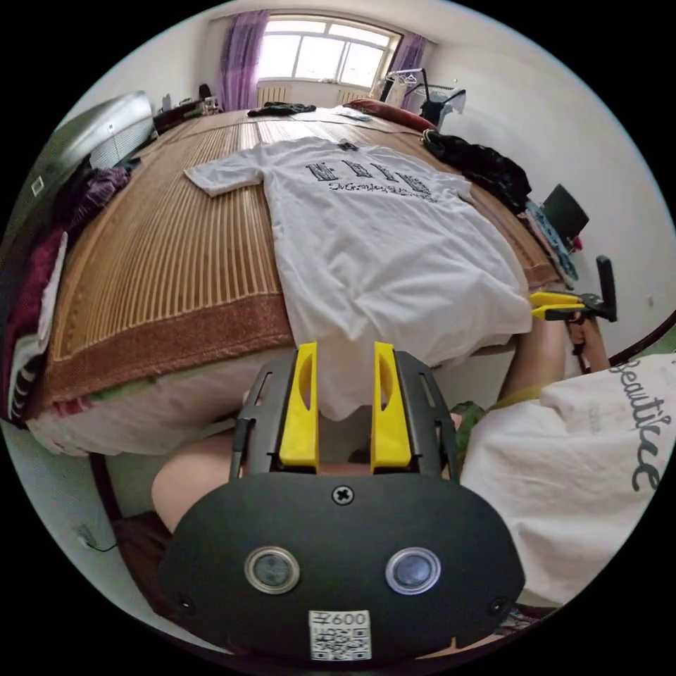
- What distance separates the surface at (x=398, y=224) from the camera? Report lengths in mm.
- Approximately 332 mm.
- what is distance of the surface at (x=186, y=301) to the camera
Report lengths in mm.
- Approximately 202 mm.
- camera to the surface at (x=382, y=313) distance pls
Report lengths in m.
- Approximately 0.258 m.
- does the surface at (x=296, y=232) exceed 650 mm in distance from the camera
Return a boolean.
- False
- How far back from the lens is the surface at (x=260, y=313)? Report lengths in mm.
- Approximately 220 mm.
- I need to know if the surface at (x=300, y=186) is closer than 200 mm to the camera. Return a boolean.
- False
